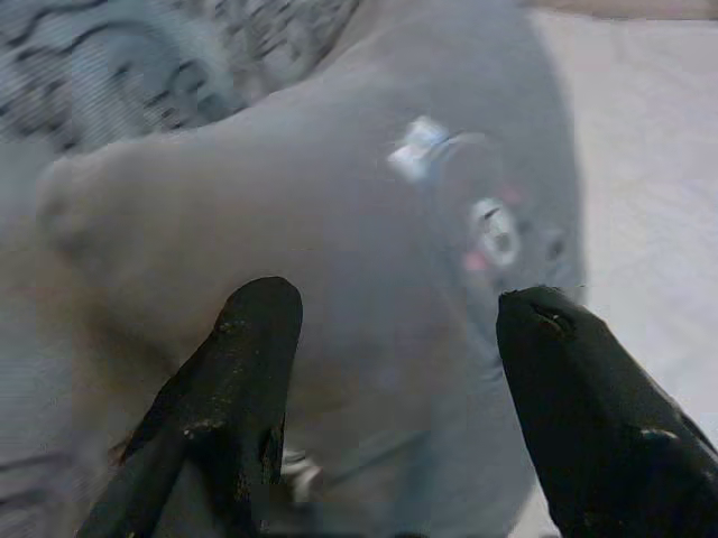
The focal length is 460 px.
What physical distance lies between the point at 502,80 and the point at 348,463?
170 millimetres

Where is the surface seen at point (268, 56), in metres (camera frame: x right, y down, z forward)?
(-0.043, -0.099, 0.210)

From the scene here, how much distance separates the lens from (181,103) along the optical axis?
15.7 cm

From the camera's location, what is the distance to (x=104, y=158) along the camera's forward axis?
0.363ft

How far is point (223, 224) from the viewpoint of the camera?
10.8cm

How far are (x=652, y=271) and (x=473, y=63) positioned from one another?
1.000 feet

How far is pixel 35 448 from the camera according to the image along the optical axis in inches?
4.59

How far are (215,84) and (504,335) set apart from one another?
140 millimetres

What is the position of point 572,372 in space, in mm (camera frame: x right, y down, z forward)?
(32, 16, 71)

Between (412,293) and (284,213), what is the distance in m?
0.04

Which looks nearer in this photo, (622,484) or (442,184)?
(622,484)

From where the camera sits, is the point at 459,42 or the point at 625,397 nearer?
the point at 625,397

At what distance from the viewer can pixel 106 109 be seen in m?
0.13

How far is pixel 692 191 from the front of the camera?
490 mm

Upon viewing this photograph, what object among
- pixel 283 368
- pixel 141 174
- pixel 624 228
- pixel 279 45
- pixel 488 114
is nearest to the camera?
pixel 283 368

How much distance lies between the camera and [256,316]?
0.08 metres

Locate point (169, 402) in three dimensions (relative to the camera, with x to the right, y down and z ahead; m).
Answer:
(-0.026, 0.018, 0.063)

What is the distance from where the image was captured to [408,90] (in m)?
0.17

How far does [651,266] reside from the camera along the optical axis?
0.41 m

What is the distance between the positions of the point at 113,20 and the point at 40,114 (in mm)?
38

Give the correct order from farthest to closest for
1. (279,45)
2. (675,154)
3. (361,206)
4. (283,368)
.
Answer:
(675,154)
(279,45)
(361,206)
(283,368)

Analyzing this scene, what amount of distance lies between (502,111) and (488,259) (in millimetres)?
74

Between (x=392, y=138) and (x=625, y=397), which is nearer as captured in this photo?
(x=625, y=397)
